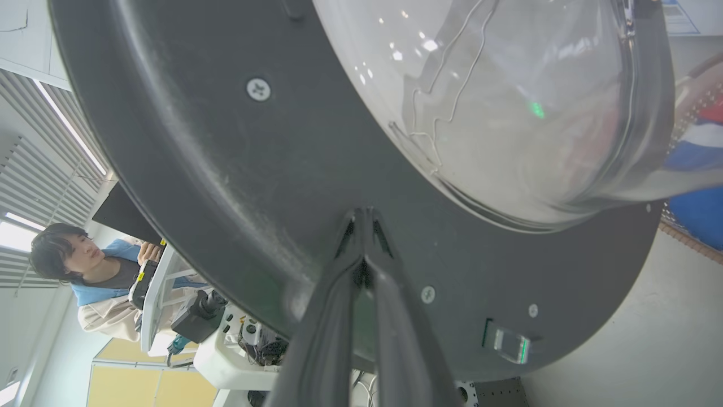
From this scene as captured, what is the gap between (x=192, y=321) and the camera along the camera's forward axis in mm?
289

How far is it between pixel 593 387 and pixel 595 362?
0.042 m

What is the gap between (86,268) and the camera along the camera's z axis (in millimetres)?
1201

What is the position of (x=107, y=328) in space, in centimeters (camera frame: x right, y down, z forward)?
(-119.2, 61.3, 127.5)

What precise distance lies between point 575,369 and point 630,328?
0.121 meters

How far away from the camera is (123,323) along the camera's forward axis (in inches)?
50.81

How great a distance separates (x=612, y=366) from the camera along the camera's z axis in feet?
1.445

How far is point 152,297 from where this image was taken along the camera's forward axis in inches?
42.63

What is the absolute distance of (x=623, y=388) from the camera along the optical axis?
1.370ft

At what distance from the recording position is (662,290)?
1.347 feet

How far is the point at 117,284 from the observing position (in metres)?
1.325

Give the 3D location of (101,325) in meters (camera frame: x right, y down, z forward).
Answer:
(-1.222, 0.599, 1.280)

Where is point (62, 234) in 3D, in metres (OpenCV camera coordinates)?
(-1.194, 0.143, 1.082)

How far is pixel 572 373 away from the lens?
488 mm
